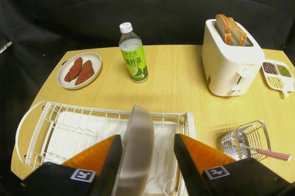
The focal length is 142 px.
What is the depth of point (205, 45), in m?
0.42
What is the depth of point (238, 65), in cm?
26.0
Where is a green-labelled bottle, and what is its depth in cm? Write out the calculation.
Location: (133, 55)
Edges: (122, 56), (143, 49)
Size in pixels = √((143 − 122)² + (56 − 49)²) = 22 px
True size ≈ 5.7 cm
Distance = focal length × true size / size in pixels = 142 × 5.7 / 22 = 36.8 cm
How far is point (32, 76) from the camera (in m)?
0.73
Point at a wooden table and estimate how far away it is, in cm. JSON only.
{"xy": [178, 91], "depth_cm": 41.0}
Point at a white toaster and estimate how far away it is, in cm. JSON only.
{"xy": [230, 63], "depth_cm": 26.4}
